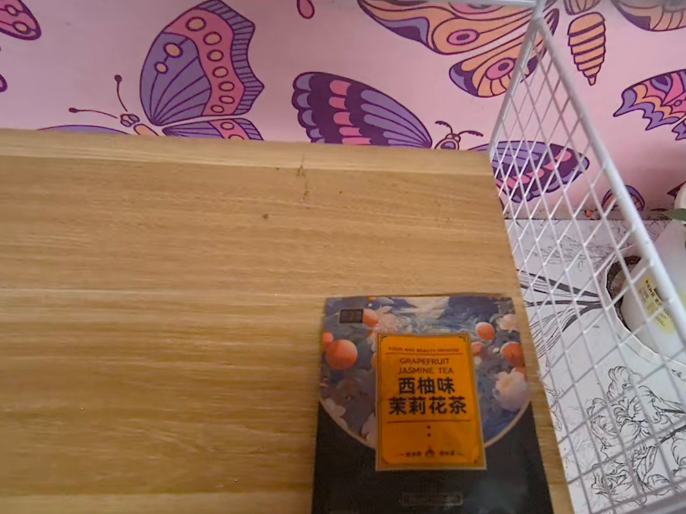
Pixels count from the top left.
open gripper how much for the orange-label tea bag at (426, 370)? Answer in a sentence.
It's about 37mm across.
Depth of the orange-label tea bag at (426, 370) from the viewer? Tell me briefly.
Roughly 167mm from the viewpoint.
